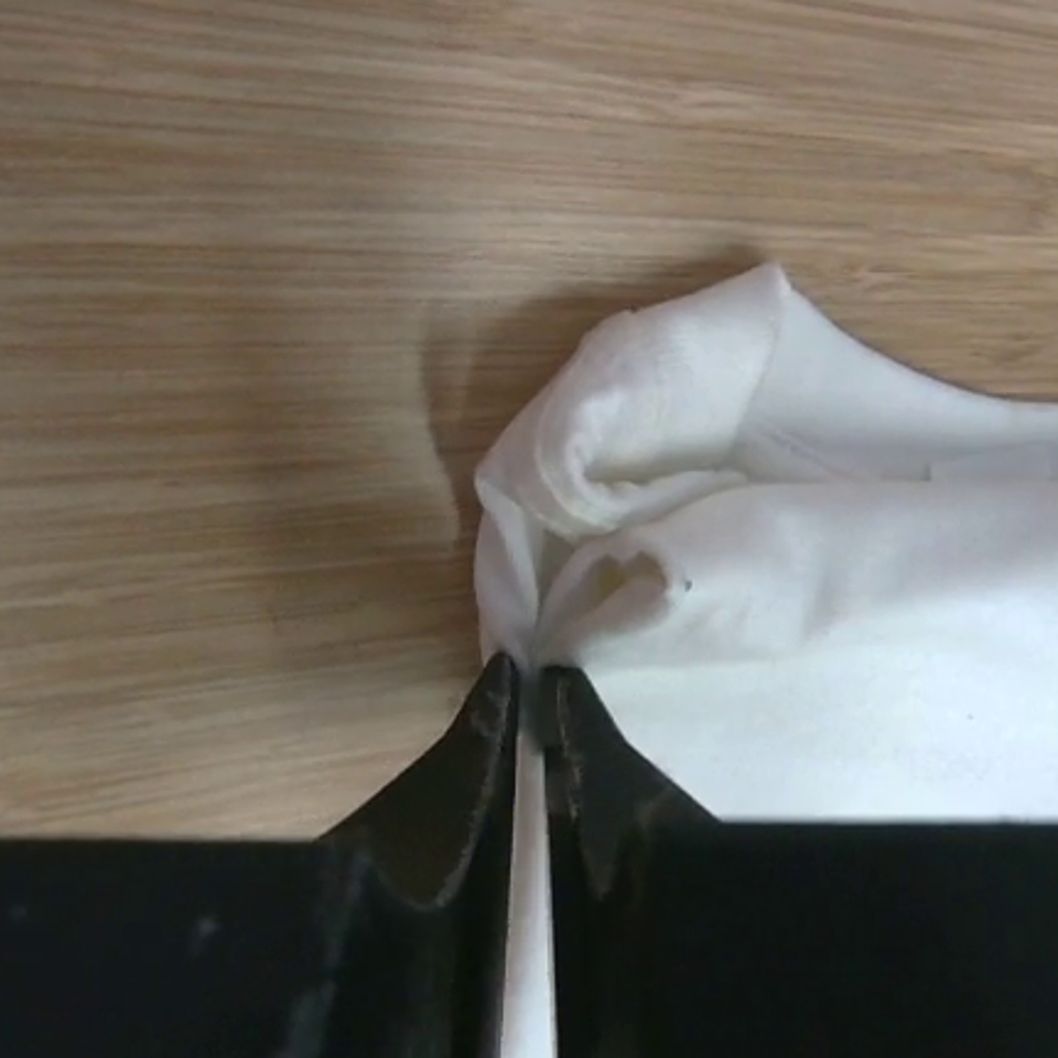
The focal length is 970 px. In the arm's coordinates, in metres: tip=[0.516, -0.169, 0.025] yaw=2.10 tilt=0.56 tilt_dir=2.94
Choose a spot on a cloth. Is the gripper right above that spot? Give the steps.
Cloth: pixel (857, 587)
Going straight down, the gripper lands at: (520, 652)
Error right in the image ~ 0.052 m
Error up in the image ~ 0.009 m
Image right, in the arm's axes = (cos(yaw), sin(yaw)) = (cos(2.10), sin(2.10)) = (-0.505, 0.863)
Image up, in the arm's axes = (-sin(yaw), cos(yaw)) = (-0.863, -0.505)
Move = error right * image right + error up * image up = 0.052 * (-0.505, 0.863) + 0.009 * (-0.863, -0.505) = (-0.034, 0.040) m
Goal = tip + move = (0.516, -0.169) + (-0.034, 0.040) = (0.482, -0.129) m
Distance to move = sqrt((-0.034)**2 + 0.040**2) = 0.052 m
Lined up (within 0.02 m)? 0.052 >= 0.02, so no
